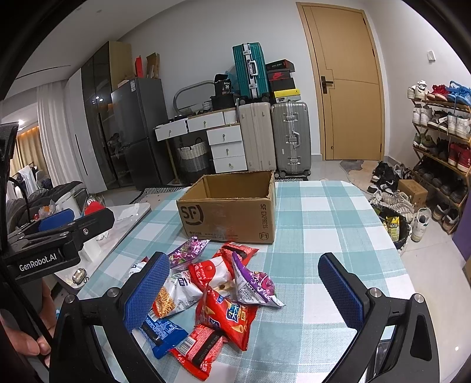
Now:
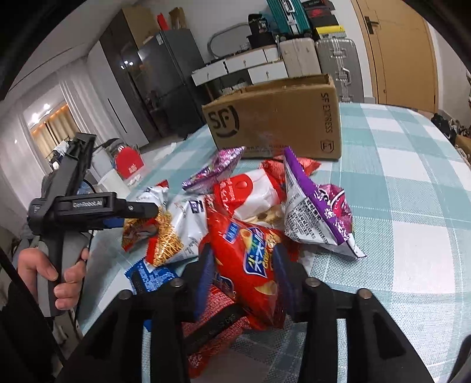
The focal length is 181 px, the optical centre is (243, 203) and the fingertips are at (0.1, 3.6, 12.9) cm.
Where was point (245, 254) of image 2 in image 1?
[227, 310]
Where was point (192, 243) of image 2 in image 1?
[179, 303]
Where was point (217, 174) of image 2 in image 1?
[192, 259]
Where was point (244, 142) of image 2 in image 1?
[206, 230]
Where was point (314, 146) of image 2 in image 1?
[255, 236]
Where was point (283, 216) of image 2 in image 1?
[234, 287]
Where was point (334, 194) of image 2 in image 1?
[262, 278]
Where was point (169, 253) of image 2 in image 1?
[168, 310]
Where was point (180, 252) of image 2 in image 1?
[174, 309]
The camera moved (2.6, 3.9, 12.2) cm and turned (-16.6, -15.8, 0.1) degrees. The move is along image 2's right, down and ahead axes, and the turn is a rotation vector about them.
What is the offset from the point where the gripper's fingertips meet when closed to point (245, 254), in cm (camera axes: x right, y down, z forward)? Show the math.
Match in image 1: (227, 310)
Lens distortion: too large to triangulate
Estimated depth: about 10.9 cm
Right of the camera = (x - centre x) * depth / focal length = (245 - 243) * 10.9 / 181 = 0.1 cm
Down from the camera = (y - centre y) * depth / focal length = (254 - 203) * 10.9 / 181 = 3.1 cm
From the fingertips = (right, down, depth) - fingertips = (0.1, 3.1, 10.9) - (0.1, 3.6, 12.9) = (0.0, -0.5, -2.0) cm
Would closing now pinch that exact spot? yes
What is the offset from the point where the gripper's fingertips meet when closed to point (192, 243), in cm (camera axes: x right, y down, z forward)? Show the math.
Match in image 1: (179, 303)
Lens distortion: too large to triangulate
Estimated depth: about 17.5 cm
Right of the camera: about -5.2 cm
Down from the camera: about 4.0 cm
From the fingertips = (right, down, depth) - fingertips = (-5.2, 4.0, 17.5) - (0.1, 3.6, 12.9) = (-5.3, 0.4, 4.6) cm
Would closing now pinch that exact spot? no
